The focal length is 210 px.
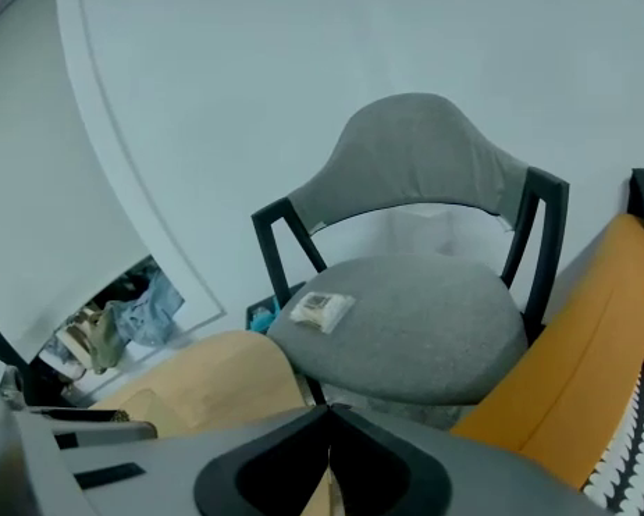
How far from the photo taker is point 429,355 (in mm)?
225

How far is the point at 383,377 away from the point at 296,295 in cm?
28.4

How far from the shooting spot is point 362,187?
0.534m

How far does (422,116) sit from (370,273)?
388 mm

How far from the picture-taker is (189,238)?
2.314ft

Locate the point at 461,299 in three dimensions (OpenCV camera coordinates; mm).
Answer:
(223, 60, 291)

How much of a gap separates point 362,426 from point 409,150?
0.556 m

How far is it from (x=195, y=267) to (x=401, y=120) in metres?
0.804

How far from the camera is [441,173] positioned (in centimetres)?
43.9

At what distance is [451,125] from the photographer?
390 millimetres

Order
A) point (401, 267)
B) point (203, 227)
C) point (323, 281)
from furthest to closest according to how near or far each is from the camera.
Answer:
point (203, 227), point (323, 281), point (401, 267)

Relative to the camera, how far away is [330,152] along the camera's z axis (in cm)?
77.8

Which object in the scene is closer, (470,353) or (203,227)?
(470,353)

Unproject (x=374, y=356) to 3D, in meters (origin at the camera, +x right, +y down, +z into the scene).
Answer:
(0.069, 0.129, 0.249)

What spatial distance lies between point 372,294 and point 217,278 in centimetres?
64.9

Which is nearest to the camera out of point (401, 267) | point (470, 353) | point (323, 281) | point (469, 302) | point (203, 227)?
point (470, 353)

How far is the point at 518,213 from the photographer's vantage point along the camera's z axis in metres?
0.277

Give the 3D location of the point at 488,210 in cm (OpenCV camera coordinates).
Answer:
(33.5, -11.0, 36.1)

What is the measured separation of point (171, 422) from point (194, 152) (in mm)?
747

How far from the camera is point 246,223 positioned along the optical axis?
763 mm

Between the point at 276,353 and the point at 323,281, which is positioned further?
the point at 323,281

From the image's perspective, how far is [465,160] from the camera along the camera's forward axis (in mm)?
385
